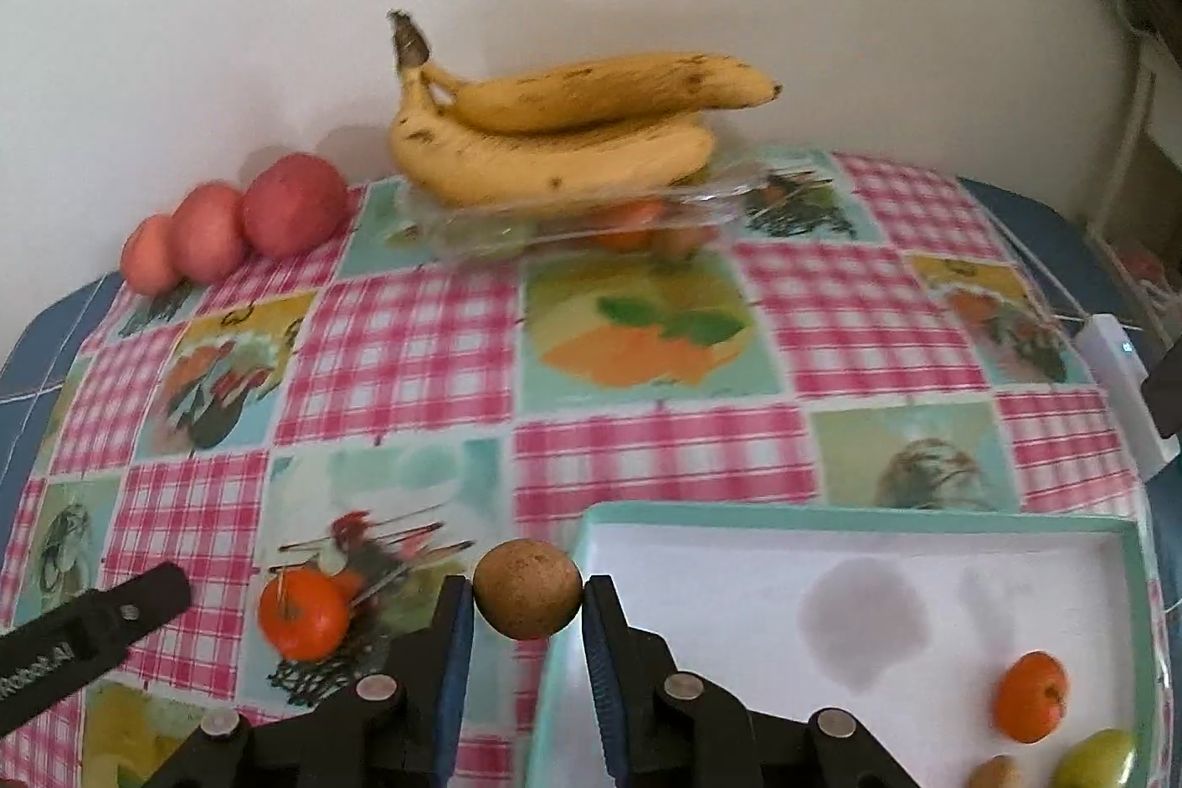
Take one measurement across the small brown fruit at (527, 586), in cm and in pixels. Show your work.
True span ≈ 2.5 cm
Opposite edges: (512, 541), (544, 637)
Apparent span = √((544 - 512)² + (637 - 541)²) = 101 px
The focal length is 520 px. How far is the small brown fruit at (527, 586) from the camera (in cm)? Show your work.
Distance = focal length × true span / apparent span = 520 × 2.5 / 101 = 12.9 cm
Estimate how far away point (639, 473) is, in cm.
20.1
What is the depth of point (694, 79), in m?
0.203
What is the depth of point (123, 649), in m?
0.090
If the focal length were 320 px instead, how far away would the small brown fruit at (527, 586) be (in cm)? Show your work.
Distance = focal length × true span / apparent span = 320 × 2.5 / 101 = 7.9 cm
